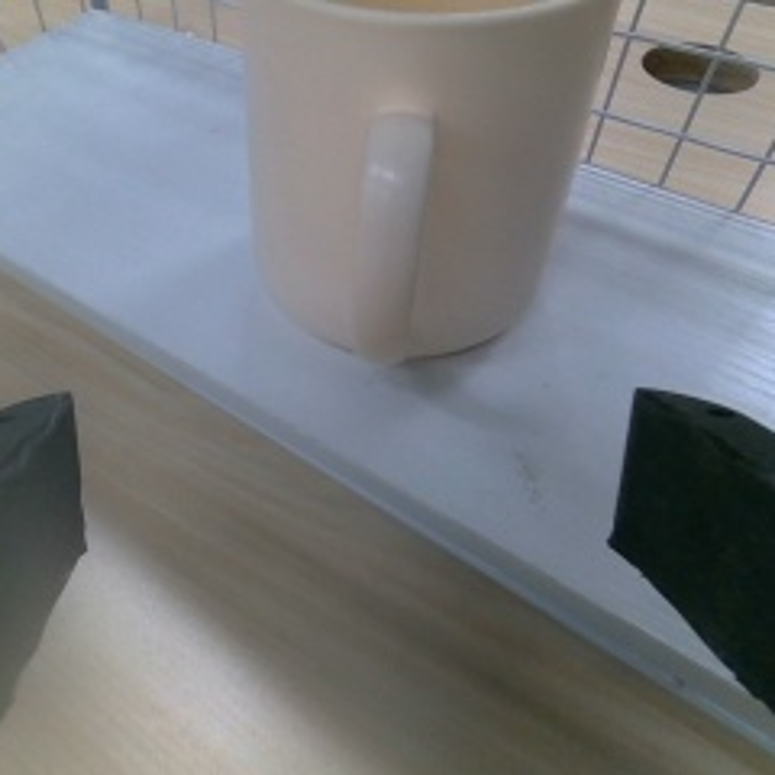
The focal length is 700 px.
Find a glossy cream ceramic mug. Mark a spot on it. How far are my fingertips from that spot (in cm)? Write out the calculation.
Where the fingertips would meet: at (341, 427), depth: about 11.2 cm
Glossy cream ceramic mug: at (421, 95), depth: about 13.4 cm
Forward = object depth - fingertip depth = 13.4 - 11.2 = 2.2 cm
Right of the fingertips: about 1.7 cm
Down from the fingertips: about -6.2 cm
Total distance = sqrt(forward^2 + right^2 + down^2) = sqrt(2.2^2 + 1.7^2 + (-6.2)^2) = 6.8 cm
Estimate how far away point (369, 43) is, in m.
0.13
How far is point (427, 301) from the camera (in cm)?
17.1
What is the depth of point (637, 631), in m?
0.14
